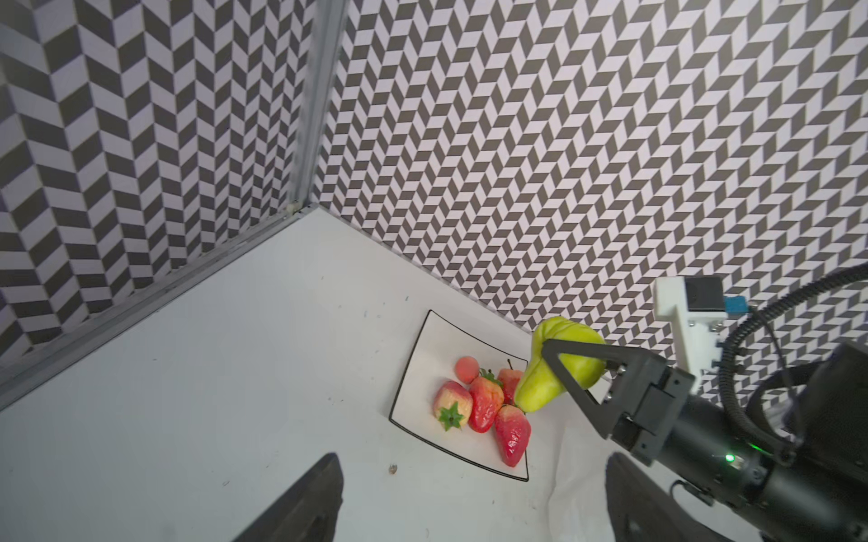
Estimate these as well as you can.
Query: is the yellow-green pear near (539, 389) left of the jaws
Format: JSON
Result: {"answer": false}
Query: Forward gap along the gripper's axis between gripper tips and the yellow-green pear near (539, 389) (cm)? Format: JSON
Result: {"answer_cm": 13.7}
